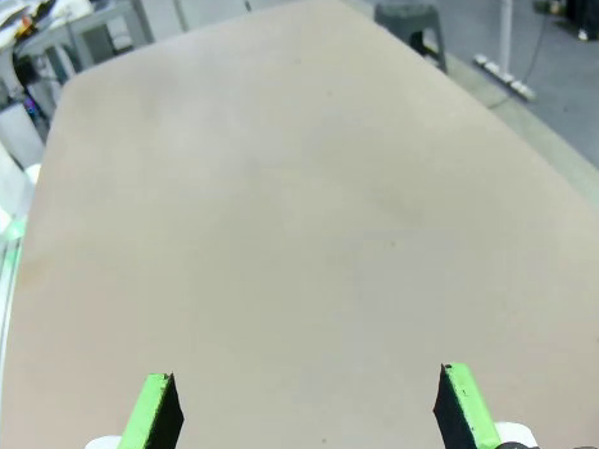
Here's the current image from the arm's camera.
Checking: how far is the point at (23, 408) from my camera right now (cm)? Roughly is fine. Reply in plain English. Around 34cm.
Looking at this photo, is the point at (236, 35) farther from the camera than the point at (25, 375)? yes
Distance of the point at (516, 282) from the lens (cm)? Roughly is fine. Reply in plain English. That's 36cm.
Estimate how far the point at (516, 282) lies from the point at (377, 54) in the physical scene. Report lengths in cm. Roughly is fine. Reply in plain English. ~46cm
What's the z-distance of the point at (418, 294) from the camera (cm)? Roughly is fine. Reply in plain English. Approximately 37cm.
